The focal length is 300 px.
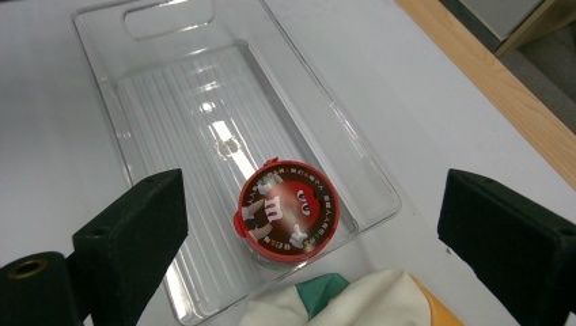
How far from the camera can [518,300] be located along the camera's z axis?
6.9cm

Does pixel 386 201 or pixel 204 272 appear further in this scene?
pixel 386 201

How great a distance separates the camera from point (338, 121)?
31.1 cm

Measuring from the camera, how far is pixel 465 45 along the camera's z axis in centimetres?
41.4

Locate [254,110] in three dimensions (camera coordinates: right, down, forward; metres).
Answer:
(-0.034, -0.053, 0.304)

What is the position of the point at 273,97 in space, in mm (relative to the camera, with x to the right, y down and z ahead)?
(-15, -70, 314)

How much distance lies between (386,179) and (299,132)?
0.097m

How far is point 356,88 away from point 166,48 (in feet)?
0.714

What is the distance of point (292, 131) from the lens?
0.298 m

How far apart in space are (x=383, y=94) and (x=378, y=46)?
74mm

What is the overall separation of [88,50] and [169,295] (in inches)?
10.54

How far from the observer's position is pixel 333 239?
25.7 centimetres

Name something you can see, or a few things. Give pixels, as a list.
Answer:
- clear plastic tray (170, 102)

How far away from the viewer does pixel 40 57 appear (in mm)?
303

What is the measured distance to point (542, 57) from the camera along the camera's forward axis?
1313mm

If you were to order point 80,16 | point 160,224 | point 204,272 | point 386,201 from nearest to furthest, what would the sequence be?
point 160,224, point 204,272, point 386,201, point 80,16

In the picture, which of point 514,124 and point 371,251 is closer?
point 371,251

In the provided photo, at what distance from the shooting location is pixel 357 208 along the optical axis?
0.272 metres
